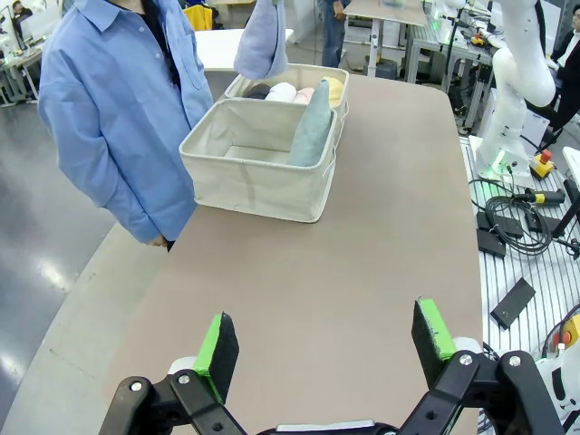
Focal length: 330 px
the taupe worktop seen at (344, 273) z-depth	22.6 in
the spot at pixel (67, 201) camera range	79.4 in
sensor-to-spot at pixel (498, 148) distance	35.0 in
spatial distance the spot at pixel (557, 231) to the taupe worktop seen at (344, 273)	24.3 in
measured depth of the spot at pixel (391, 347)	18.8 in
